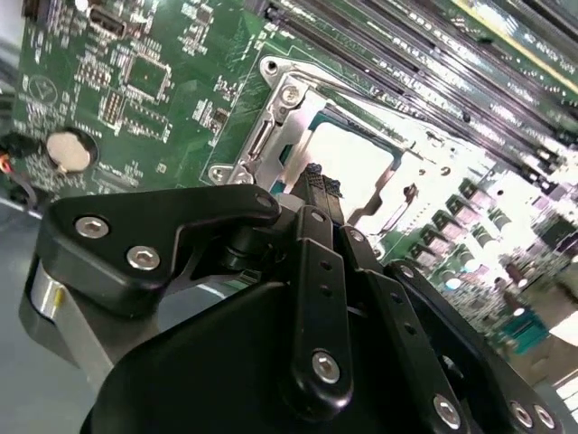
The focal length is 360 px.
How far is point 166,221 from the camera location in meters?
0.084

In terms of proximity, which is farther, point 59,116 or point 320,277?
point 59,116

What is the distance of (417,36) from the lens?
0.459ft

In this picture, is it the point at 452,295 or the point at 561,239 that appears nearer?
the point at 561,239

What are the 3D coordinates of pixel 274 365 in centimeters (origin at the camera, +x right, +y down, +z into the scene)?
(-0.2, 2.8, 6.7)

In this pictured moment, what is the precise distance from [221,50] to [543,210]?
6.83 inches

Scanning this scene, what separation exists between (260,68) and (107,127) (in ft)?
0.254

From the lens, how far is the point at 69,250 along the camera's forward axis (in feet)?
0.217

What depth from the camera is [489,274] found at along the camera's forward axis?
0.660 feet

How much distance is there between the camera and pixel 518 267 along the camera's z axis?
0.198 m

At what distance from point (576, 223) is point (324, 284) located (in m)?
0.170

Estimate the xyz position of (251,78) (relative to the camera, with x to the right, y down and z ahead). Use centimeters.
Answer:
(-1.5, -5.9, 15.3)

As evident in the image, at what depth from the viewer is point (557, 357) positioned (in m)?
0.197

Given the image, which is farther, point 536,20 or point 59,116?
point 59,116

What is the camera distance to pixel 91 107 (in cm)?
16.2

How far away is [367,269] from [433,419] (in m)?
0.045

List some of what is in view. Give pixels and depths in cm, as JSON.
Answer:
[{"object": "cpu", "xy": [357, 158], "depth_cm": 16.0}, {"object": "motherboard socket", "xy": [272, 100], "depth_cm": 15.4}]

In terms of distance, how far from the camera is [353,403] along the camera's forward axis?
0.067 m
